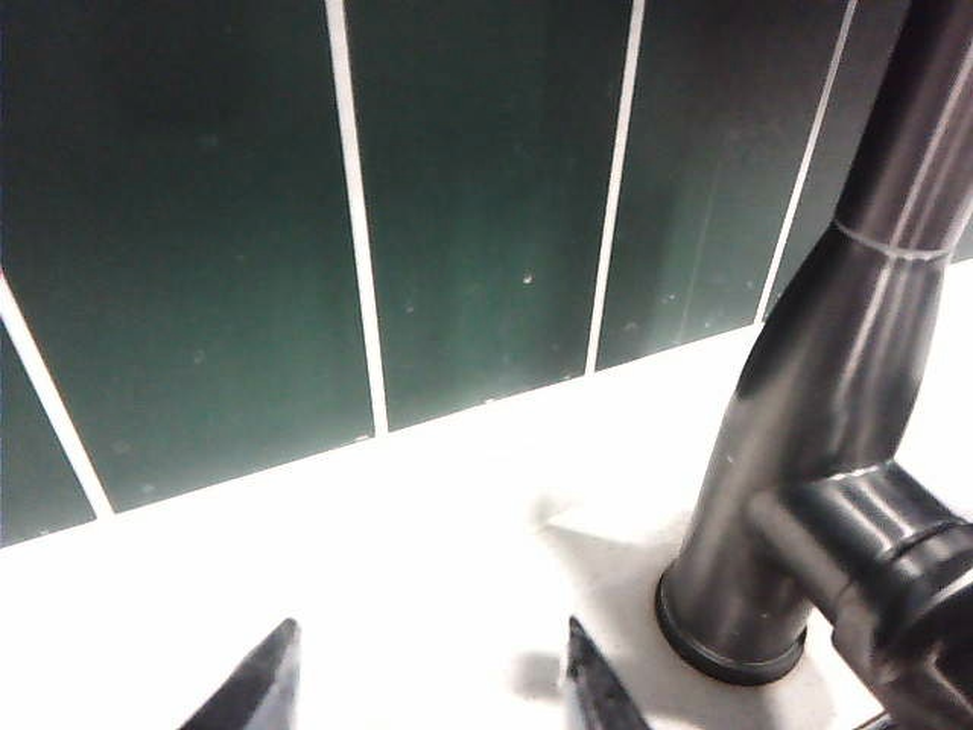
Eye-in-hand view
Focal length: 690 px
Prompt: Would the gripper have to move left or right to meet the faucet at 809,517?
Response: Right

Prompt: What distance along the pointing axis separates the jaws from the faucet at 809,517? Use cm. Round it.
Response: Approximately 6 cm

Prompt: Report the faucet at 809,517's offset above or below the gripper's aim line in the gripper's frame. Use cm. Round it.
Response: Down: 3 cm

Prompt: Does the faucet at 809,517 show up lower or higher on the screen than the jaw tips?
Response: Higher

